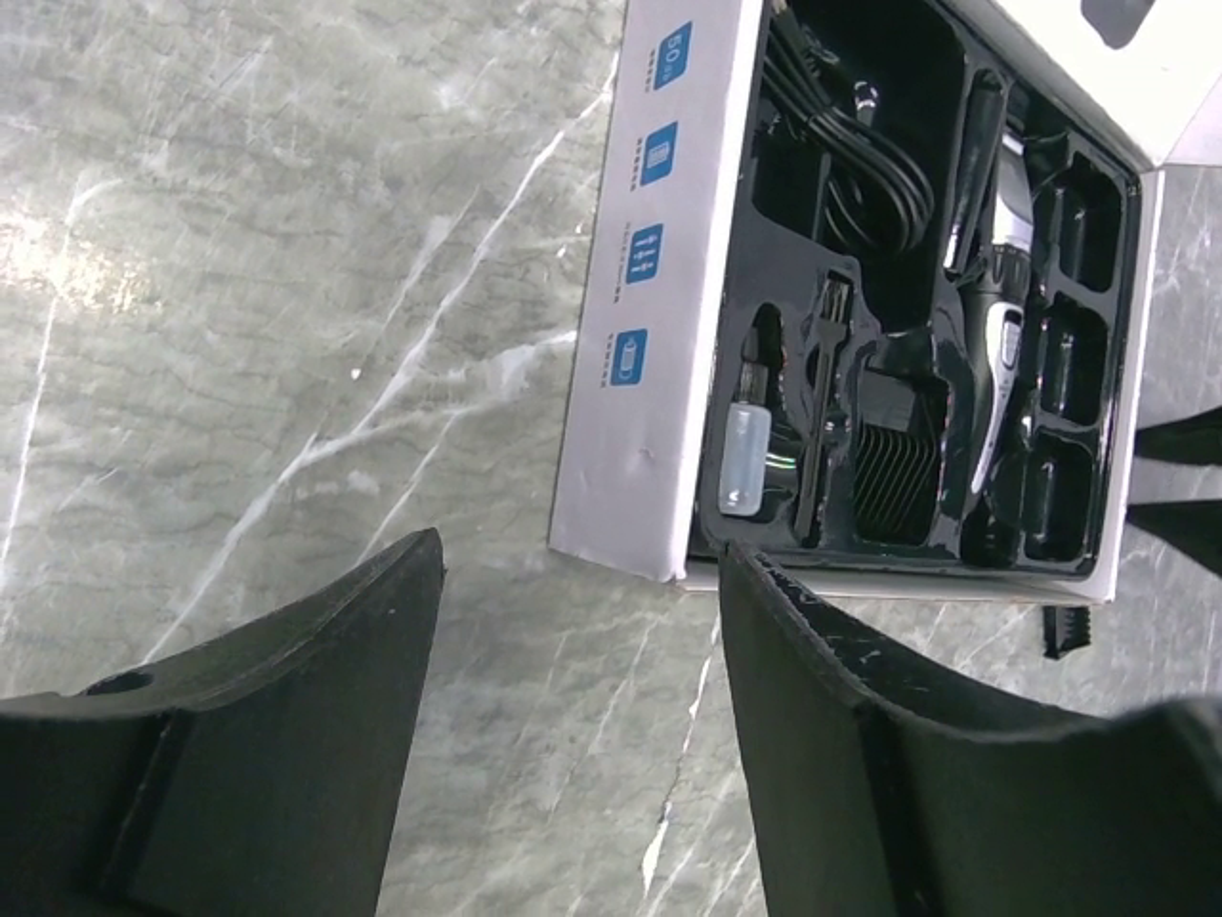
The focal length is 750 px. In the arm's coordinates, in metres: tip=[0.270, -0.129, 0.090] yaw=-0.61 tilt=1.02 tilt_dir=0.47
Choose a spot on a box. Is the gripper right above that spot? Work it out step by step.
Box: pixel (1148, 96)
Going straight down, the gripper lands at: (421, 517)
Offset right in the image ≈ 0.284 m
Offset up in the image ≈ 0.168 m
Image right, in the arm's axes = (cos(yaw), sin(yaw)) = (cos(-0.61), sin(-0.61)) = (0.820, -0.573)
Image up, in the arm's axes = (-sin(yaw), cos(yaw)) = (0.573, 0.820)
Move = offset right · image right + offset up · image up = 0.284 · (0.820, -0.573) + 0.168 · (0.573, 0.820) = (0.329, -0.025) m
Goal = tip + move = (0.270, -0.129) + (0.329, -0.025) = (0.599, -0.154) m
Distance to move = √(0.329² + (-0.025)²) = 0.330 m
Lined up (within 0.02 m)? 0.330 ≥ 0.02, so no
